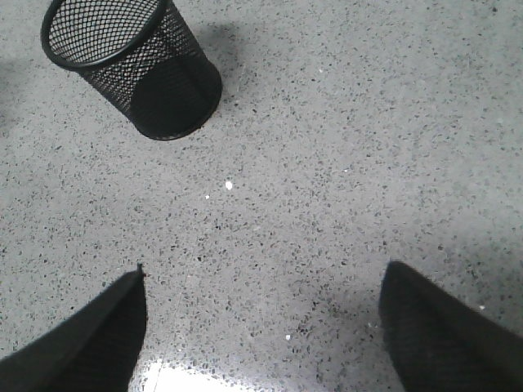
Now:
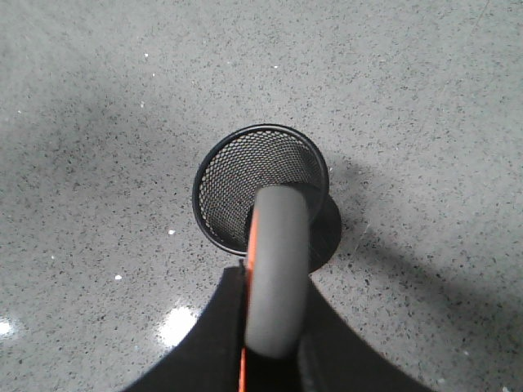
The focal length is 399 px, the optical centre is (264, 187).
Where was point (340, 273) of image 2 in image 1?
[229, 113]
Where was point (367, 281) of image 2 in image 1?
[254, 110]
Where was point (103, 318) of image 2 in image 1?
[4, 248]
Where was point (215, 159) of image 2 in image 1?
[60, 12]
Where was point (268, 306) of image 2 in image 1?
moved
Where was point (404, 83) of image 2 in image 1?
out of view
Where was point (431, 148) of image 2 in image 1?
out of view
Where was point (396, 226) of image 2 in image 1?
[268, 58]
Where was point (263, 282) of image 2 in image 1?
moved
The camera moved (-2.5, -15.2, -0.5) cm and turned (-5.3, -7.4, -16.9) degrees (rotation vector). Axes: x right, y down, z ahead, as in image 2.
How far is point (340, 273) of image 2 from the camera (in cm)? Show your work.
Same point in image 1: (229, 113)
Lens distortion: small
Without the rotation = (229, 113) rotated by (5.3, 7.4, 16.9) degrees = (309, 75)
Shift in y = 75 - 273 = -198 px
Pixels from centre = 75 - 187 = -112 px
Depth = (focal length · move down - pixels from centre · move ahead) / shift = (399 · (-15.2) - (-112) · (-0.5)) / (-198) = (-6064.8 - 56) / (-198) = -6120.8 / (-198) = 30.9 cm
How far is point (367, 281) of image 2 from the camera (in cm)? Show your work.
Same point in image 1: (254, 110)
Lens distortion: small
Without the rotation = (254, 110) rotated by (5.3, 7.4, 16.9) degrees = (334, 79)
Shift in y = 79 - 281 = -202 px
Pixels from centre = 79 - 187 = -108 px
Depth = (focal length · move down - pixels from centre · move ahead) / shift = (399 · (-15.2) - (-108) · (-0.5)) / (-202) = (-6064.8 - 54) / (-202) = -6118.8 / (-202) = 30.3 cm
